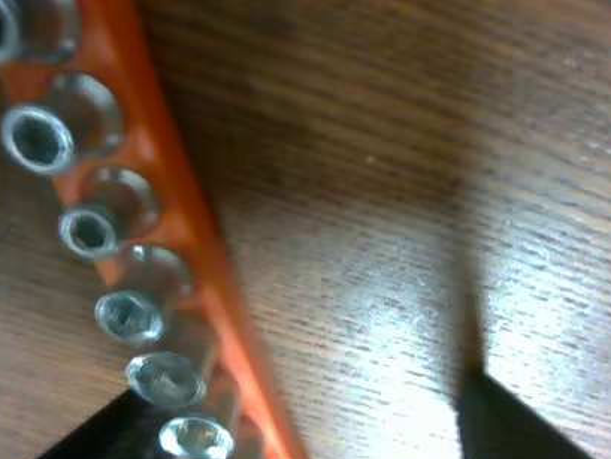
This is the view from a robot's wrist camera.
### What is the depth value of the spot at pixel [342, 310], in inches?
3.6 in, roughly.

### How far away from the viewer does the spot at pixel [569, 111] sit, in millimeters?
I'd say 69 mm.

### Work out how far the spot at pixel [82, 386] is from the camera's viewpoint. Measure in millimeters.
It's roughly 105 mm from the lens.

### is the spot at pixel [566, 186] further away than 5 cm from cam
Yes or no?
yes

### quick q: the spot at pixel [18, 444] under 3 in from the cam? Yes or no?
no

